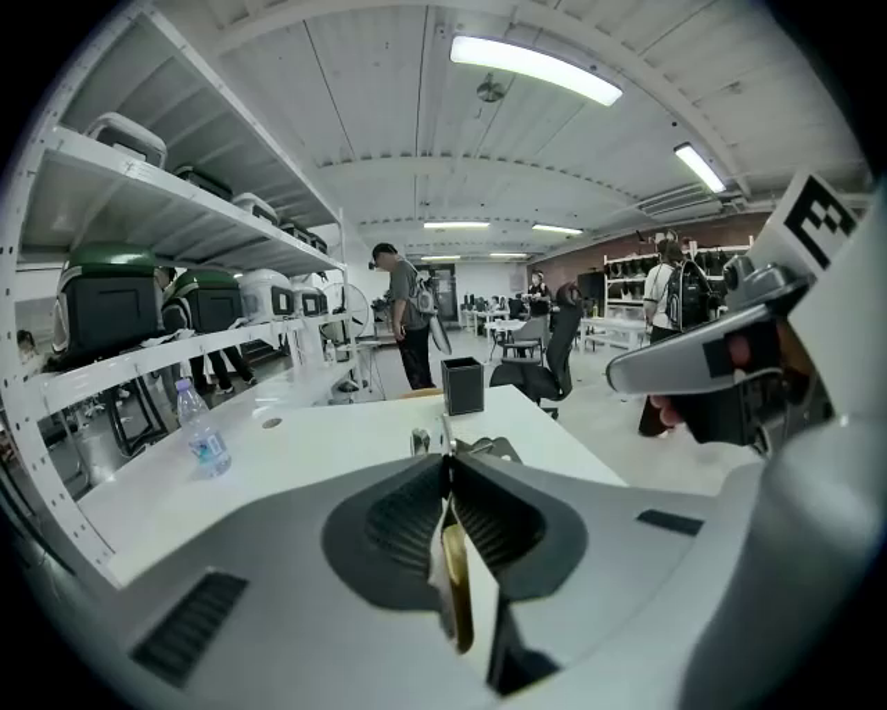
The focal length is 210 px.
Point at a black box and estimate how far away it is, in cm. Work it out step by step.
Location: (463, 373)
Edge pixels: (444, 386), (482, 386)
Size in the image = 482 - 444 = 38 px
Physical size ~ 8.9 cm
Distance = focal length * physical size / size in the image = 210 * 8.9 / 38 = 49.2 cm
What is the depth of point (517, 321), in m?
2.969
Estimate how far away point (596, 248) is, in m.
4.021
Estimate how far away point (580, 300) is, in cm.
114.4
